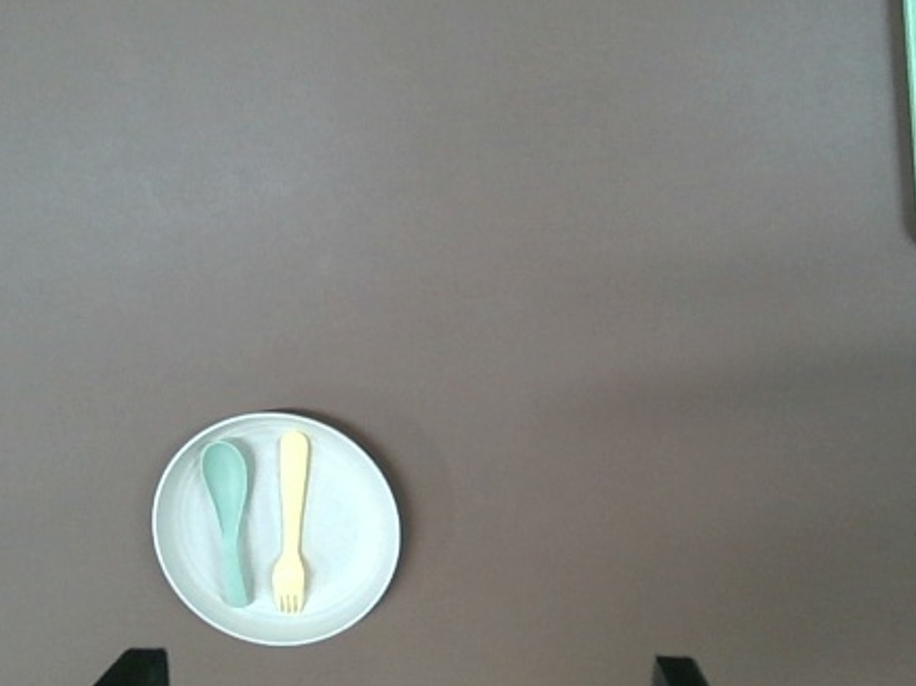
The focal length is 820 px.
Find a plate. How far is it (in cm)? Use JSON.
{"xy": [353, 526], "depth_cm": 67.4}
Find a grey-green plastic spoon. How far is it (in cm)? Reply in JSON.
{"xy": [220, 463], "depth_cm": 66.0}
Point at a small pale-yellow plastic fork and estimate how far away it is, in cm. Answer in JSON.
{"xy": [285, 575], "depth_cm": 67.8}
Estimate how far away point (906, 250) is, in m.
0.626
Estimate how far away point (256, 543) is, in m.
0.678
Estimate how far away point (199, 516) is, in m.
0.673
